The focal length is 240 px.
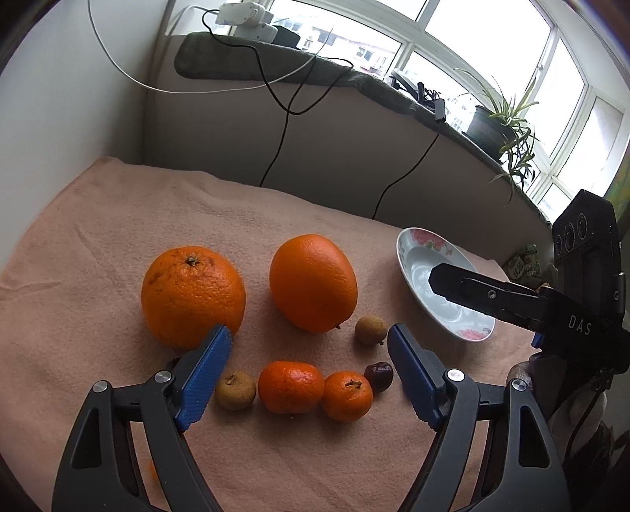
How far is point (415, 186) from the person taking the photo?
0.468 metres

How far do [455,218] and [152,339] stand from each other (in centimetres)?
65.8

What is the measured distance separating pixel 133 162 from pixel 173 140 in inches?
3.62

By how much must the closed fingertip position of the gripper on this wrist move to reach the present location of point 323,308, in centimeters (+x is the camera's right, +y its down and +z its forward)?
(0.9, -0.3, 3.3)

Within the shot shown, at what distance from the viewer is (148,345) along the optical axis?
0.133 meters

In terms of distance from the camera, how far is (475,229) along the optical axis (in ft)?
1.912

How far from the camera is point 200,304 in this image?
0.124 m

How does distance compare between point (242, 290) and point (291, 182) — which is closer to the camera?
point (242, 290)

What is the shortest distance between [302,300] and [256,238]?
0.103m

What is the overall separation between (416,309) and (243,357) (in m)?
0.196

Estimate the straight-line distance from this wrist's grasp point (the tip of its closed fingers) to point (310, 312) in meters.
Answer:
0.034

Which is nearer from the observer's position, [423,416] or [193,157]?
[423,416]

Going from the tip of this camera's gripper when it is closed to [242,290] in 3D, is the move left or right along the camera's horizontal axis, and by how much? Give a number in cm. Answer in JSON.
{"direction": "left", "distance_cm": 4.5}

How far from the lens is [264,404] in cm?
13.8

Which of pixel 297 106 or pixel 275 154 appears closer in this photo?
pixel 297 106

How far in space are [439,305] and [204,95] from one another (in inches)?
18.87

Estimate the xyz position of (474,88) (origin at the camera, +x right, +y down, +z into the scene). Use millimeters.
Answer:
(898, -946, 831)

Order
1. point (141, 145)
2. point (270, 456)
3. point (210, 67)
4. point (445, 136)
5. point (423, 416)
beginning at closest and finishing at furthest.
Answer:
point (423, 416)
point (270, 456)
point (210, 67)
point (141, 145)
point (445, 136)

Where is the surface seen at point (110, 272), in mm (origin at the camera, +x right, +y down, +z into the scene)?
(-168, 9, 151)

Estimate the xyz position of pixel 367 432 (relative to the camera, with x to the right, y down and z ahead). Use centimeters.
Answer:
(4.2, 12.7, 14.4)

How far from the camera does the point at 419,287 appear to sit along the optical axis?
0.279 meters

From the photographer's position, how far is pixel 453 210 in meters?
0.523

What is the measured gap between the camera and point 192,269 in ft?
0.434

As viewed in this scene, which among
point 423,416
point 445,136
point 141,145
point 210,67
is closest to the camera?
point 423,416

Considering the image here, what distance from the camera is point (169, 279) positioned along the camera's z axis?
122 mm

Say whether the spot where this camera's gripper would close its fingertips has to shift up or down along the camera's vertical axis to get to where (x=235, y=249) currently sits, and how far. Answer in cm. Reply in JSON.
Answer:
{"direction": "up", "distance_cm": 4.6}

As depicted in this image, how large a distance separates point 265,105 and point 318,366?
38.3 centimetres
